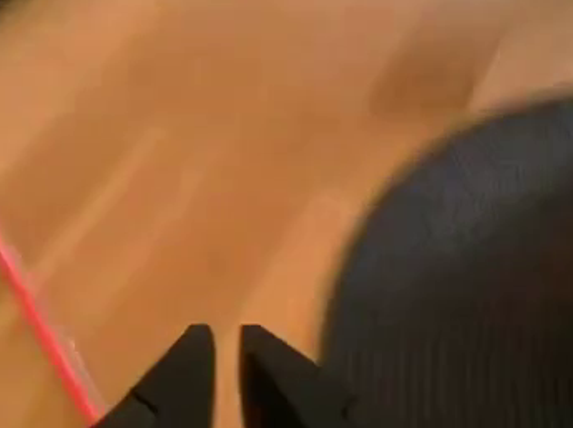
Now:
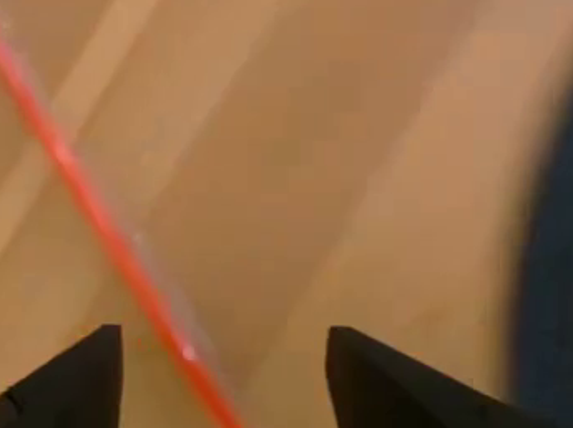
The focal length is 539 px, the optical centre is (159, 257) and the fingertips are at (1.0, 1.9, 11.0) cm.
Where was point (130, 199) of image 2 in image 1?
[73, 332]
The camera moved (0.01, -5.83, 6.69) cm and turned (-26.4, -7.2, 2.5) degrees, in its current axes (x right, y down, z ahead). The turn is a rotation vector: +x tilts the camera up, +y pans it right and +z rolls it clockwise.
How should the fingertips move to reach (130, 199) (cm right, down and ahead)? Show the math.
Match in image 1: (73, 332)
Lens distortion: small
Without the rotation = (73, 332) rotated by (26.4, 7.2, -2.5) degrees = (138, 80)
Shift in y = 80 - 199 = -119 px
Pixels from centre = 80 - 257 = -177 px
Depth = (focal length * move down - pixels from centre * move ahead) / shift = (539 * (-5.83) - (-177) * 6.69) / (-119) = (-3142.37 - (-1184.13)) / (-119) = -1958.24 / (-119) = 16.5 cm
Right of the camera = (x - centre x) * depth / focal length = (130 - 159) * 16.5 / 539 = -0.9 cm
Down from the camera = (y - centre y) * depth / focal length = (199 - 257) * 16.5 / 539 = -1.8 cm
From the fingertips = (right, down, depth) - fingertips = (-0.9, -1.8, 16.5) - (1.0, 1.9, 11.0) = (-1.9, -3.7, 5.5) cm
If I closed now, would that point be between the fingertips? no
